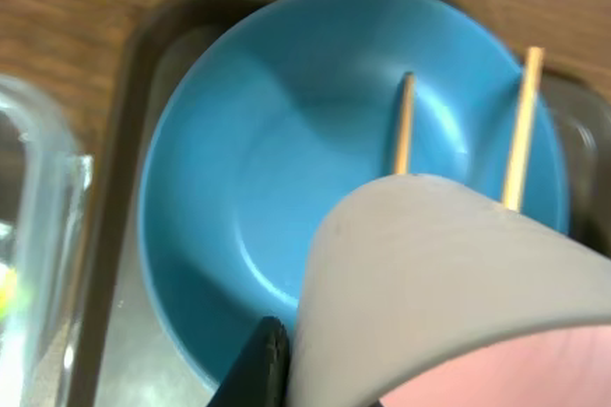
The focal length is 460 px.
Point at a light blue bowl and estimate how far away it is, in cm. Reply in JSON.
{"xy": [274, 134], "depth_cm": 23.4}
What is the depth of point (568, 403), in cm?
9.7
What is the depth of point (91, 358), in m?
0.221
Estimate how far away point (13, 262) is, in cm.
16.3
